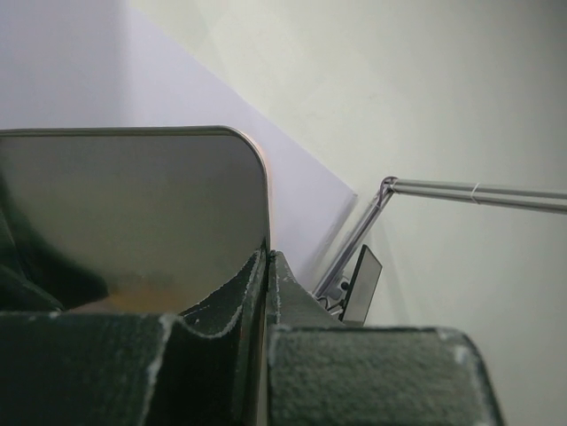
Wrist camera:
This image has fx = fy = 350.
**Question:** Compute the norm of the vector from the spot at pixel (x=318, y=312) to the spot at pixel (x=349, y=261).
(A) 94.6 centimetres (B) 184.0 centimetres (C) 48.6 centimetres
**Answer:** (A)

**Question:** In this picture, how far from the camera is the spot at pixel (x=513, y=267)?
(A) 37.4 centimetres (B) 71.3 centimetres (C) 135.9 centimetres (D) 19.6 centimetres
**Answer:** (C)

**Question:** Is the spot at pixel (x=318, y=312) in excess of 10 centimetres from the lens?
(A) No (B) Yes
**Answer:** (A)

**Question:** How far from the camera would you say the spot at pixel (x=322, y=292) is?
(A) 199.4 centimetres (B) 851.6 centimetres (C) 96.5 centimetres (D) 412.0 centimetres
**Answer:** (C)

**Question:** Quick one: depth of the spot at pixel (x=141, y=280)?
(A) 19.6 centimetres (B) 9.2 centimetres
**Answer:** (A)

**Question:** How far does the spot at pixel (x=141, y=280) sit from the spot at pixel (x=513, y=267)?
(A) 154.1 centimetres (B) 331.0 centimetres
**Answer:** (A)

